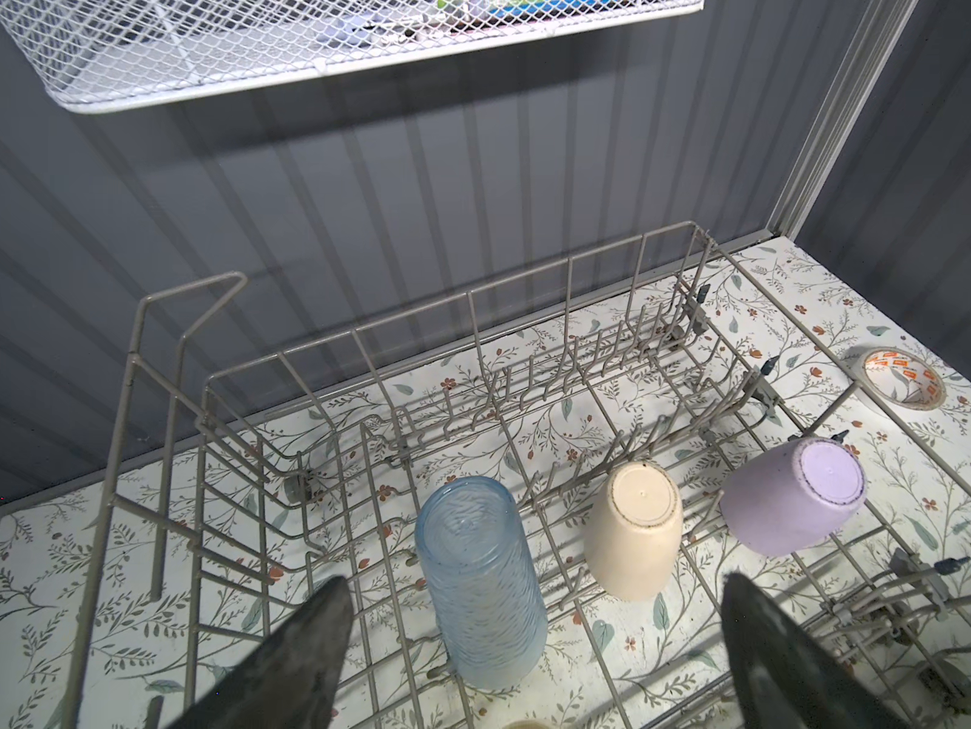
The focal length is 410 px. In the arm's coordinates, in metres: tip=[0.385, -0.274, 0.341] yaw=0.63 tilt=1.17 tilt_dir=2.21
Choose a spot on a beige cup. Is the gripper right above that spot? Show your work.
Beige cup: pixel (634, 527)
Where the gripper would land: (545, 699)
Offset right in the picture ~ 0.065 m
Offset up in the picture ~ 0.079 m
Picture right, in the arm's axes = (cos(yaw), sin(yaw)) = (cos(0.63), sin(0.63)) = (0.808, 0.589)
Picture up, in the arm's axes = (-sin(yaw), cos(yaw)) = (-0.589, 0.808)
Move = offset right * picture right + offset up * picture up = 0.065 * (0.808, 0.589) + 0.079 * (-0.589, 0.808) = (0.006, 0.102) m
New position = tip + move = (0.385, -0.274) + (0.006, 0.102) = (0.391, -0.172) m
Length of the move = sqrt(0.006**2 + 0.102**2) = 0.102 m
Lined up (within 0.02 m)? 0.102 >= 0.02, so no
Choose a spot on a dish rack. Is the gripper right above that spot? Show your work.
Dish rack: pixel (383, 434)
Where the gripper would land: (545, 699)
Offset right in the picture ~ -0.187 m
Offset up in the picture ~ 0.239 m
Picture right, in the arm's axes = (cos(yaw), sin(yaw)) = (cos(0.63), sin(0.63)) = (0.808, 0.589)
Picture up, in the arm's axes = (-sin(yaw), cos(yaw)) = (-0.589, 0.808)
Move = offset right * picture right + offset up * picture up = -0.187 * (0.808, 0.589) + 0.239 * (-0.589, 0.808) = (-0.292, 0.083) m
New position = tip + move = (0.385, -0.274) + (-0.292, 0.083) = (0.093, -0.191) m
Length of the move = sqrt((-0.292)**2 + 0.083**2) = 0.304 m
Lined up (within 0.02 m)? 0.304 >= 0.02, so no
